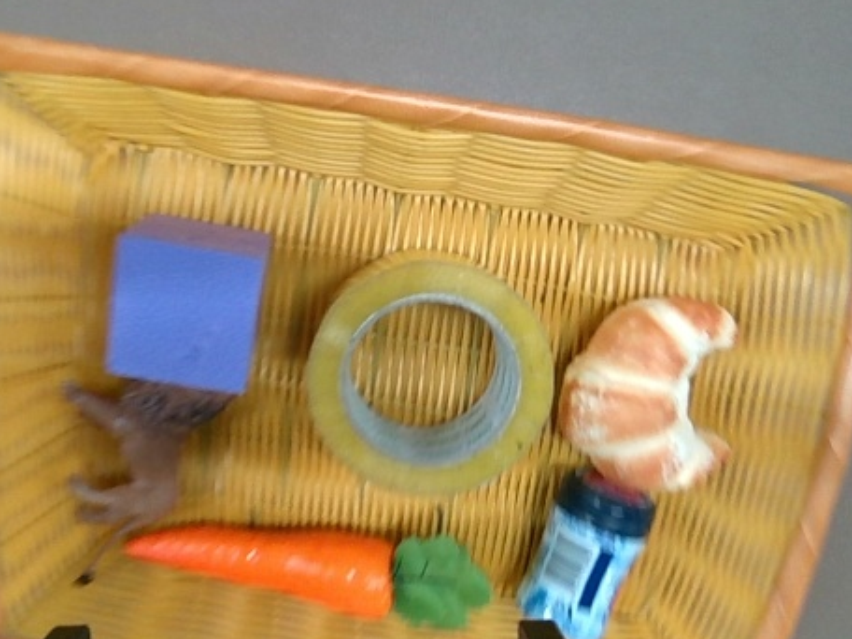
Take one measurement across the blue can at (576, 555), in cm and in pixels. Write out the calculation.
Actual span ≈ 4.2 cm
Opposite edges: (543, 540), (624, 577)
Apparent span = √((624 − 543)² + (577 − 540)²) = 89 px
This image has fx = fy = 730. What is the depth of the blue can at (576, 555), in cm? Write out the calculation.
Distance from the camera = focal length × actual span ÷ apparent span = 730 × 4.2 ÷ 89 = 34.4 cm
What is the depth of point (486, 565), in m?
0.403
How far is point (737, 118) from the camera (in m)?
0.345
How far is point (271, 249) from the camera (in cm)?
35.8
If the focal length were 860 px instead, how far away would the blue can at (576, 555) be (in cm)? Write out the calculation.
Distance from the camera = focal length × actual span ÷ apparent span = 860 × 4.2 ÷ 89 = 40.6 cm
